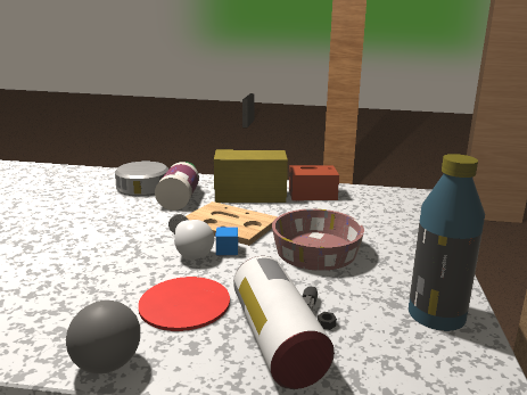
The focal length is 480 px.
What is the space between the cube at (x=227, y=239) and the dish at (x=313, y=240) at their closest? about 4 centimeters
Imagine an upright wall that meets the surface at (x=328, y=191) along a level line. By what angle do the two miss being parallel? about 0°
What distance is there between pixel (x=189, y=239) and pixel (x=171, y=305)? about 9 centimeters
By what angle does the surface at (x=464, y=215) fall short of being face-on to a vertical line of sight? about 65°
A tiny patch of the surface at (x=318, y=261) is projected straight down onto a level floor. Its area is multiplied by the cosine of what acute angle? about 77°
